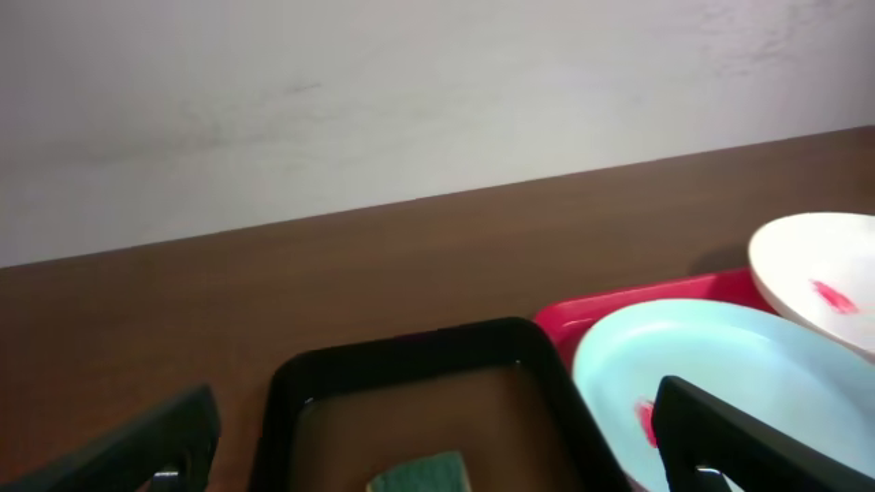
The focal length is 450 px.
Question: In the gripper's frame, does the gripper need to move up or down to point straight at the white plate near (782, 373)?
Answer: It's down.

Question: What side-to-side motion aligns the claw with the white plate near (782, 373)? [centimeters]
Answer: Best guess: 23.5 cm to the right.

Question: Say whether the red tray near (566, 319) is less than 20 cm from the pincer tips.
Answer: No

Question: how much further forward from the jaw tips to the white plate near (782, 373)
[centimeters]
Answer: I'd say 16.1 cm.

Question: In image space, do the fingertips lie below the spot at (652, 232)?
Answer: Yes.

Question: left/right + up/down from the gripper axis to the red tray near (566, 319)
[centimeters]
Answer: The gripper should go 10.6 cm to the right and 14.4 cm down.

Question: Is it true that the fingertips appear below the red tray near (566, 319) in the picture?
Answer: Yes.

